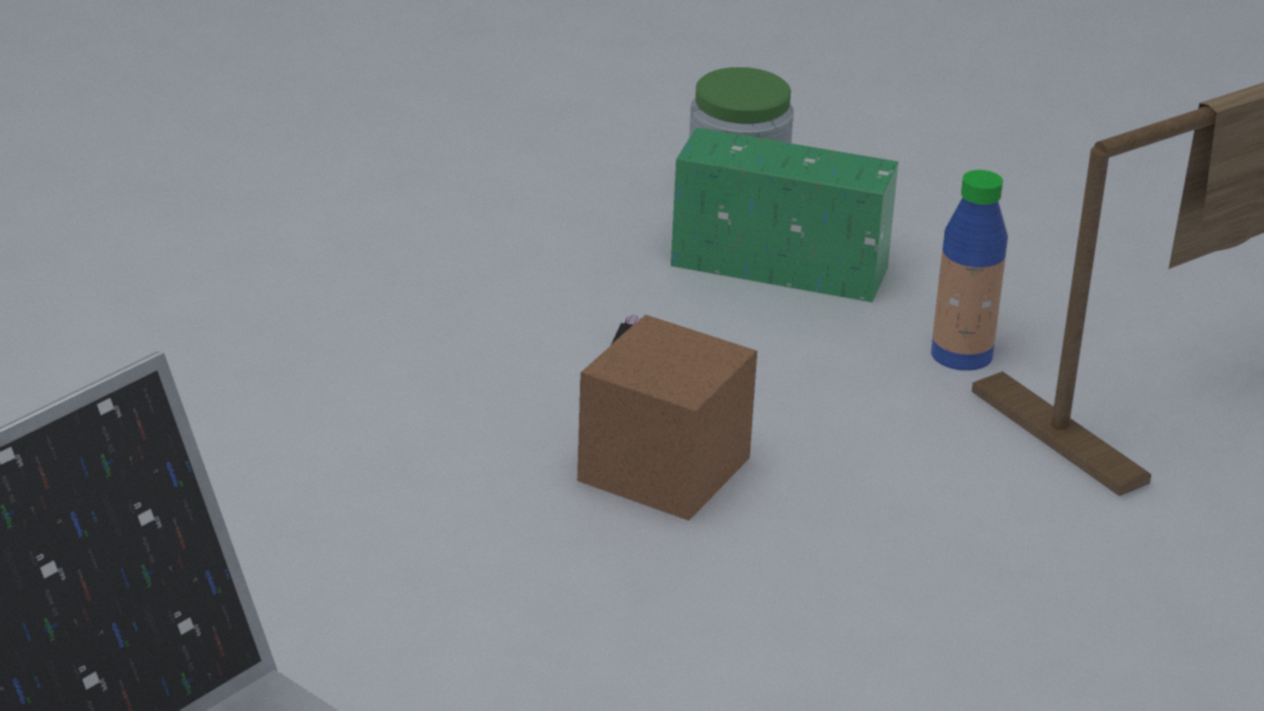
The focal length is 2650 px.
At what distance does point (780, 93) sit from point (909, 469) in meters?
0.404

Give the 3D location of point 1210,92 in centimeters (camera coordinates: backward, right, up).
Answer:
(-243.5, 53.2, 24.2)

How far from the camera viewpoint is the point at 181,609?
161.4 cm

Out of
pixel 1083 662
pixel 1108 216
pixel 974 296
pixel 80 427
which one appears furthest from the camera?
pixel 1108 216

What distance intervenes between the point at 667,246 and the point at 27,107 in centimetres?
59.9

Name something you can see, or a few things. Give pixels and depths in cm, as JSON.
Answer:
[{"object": "bottle", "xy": [971, 276], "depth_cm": 196.8}]

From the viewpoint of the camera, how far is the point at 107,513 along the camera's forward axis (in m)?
1.579

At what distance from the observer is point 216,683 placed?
163.1 cm

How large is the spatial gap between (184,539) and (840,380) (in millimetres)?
580

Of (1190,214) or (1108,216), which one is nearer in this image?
(1190,214)

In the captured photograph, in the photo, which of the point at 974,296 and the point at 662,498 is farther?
the point at 974,296

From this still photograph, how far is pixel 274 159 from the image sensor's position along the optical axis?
7.414ft

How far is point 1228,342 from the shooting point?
2.061 meters

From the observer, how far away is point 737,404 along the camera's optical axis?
184.8 cm

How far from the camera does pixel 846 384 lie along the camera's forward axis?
1.990m

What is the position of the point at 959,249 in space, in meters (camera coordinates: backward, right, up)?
(-1.961, 0.242, 0.079)

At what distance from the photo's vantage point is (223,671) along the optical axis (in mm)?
1635

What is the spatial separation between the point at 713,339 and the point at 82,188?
63.2 centimetres
